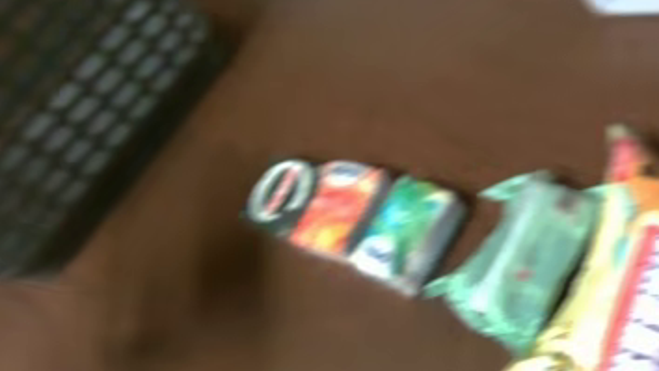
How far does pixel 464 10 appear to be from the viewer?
52.9 cm

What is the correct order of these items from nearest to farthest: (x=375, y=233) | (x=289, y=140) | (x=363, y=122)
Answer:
(x=375, y=233)
(x=363, y=122)
(x=289, y=140)

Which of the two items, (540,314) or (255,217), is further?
(255,217)

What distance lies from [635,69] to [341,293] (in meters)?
0.264

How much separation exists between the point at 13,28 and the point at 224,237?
0.806ft

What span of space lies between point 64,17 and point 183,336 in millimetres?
299

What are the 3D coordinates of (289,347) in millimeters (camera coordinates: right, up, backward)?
(-28, -118, -447)

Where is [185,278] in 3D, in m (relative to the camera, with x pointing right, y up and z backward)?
(-0.124, -0.082, -0.550)

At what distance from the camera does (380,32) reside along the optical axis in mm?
578

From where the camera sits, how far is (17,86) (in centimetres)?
56.4

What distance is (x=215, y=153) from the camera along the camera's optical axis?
0.622 meters

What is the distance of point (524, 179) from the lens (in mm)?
362

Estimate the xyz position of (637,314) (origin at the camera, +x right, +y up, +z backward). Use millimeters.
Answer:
(151, -63, -277)

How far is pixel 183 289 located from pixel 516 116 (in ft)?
1.042

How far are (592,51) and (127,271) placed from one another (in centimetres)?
45.9

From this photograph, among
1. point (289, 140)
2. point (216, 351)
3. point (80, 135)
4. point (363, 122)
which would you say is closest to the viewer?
point (216, 351)

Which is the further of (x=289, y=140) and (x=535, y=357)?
(x=289, y=140)

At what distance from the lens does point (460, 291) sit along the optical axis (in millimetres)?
338

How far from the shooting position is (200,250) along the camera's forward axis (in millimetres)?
559

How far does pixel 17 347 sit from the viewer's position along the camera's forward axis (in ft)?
2.090

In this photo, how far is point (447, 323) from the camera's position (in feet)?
1.261

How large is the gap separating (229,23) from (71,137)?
23.8cm

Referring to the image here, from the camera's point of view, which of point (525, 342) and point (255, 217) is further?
point (255, 217)
